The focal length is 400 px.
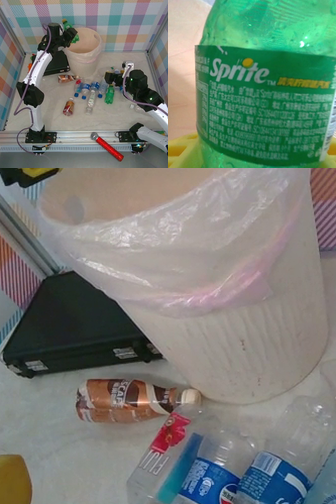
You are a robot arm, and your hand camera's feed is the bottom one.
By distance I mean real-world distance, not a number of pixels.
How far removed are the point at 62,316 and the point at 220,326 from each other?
385 mm

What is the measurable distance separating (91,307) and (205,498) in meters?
0.385

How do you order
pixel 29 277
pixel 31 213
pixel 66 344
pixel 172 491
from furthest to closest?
1. pixel 29 277
2. pixel 31 213
3. pixel 66 344
4. pixel 172 491

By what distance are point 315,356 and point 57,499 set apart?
377 mm

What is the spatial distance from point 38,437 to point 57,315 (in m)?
0.202

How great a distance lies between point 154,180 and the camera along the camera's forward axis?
0.510 meters

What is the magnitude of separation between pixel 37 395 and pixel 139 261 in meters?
0.450

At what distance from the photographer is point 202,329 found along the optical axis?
380mm

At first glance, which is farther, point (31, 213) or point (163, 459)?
point (31, 213)

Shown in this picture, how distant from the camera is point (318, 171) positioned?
53.9 centimetres

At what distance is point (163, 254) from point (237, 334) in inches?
5.16

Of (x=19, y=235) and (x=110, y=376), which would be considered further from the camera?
(x=19, y=235)

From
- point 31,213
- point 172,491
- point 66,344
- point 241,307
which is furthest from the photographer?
point 31,213

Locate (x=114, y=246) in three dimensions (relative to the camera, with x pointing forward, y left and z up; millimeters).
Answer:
(301, 39, 67)

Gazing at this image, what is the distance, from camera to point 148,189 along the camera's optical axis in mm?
514

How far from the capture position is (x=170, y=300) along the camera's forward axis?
1.132ft

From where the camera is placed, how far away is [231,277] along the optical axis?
12.78 inches

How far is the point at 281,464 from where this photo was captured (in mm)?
367

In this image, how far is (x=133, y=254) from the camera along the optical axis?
0.996 feet

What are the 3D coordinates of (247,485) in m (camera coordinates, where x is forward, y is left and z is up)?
(0.371, -0.076, -0.141)

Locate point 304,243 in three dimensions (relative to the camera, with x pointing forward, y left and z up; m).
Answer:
(0.360, -0.129, 0.088)

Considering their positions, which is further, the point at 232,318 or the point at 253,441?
the point at 253,441

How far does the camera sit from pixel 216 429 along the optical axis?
44.6 cm
